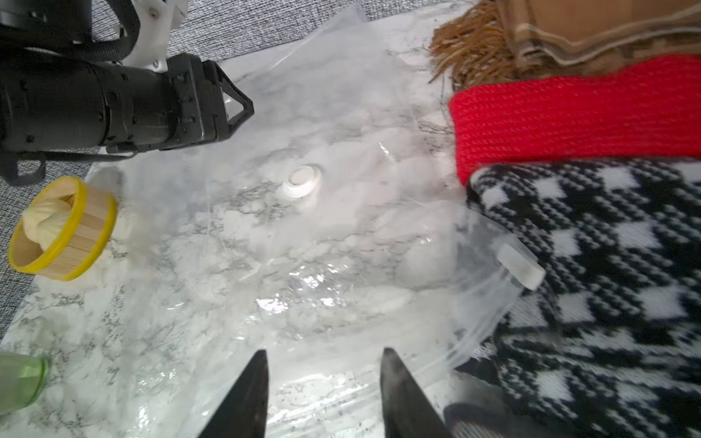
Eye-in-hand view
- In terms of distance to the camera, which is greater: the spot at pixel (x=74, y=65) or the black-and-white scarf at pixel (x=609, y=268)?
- the black-and-white scarf at pixel (x=609, y=268)
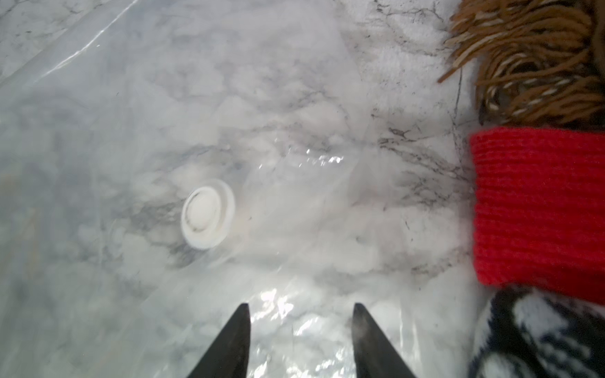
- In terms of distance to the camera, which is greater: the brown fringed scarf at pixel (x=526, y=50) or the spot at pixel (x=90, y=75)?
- the spot at pixel (x=90, y=75)
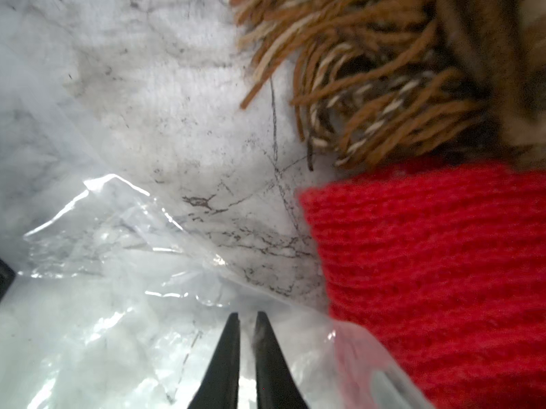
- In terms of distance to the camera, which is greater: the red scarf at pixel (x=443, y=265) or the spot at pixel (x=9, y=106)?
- the spot at pixel (x=9, y=106)
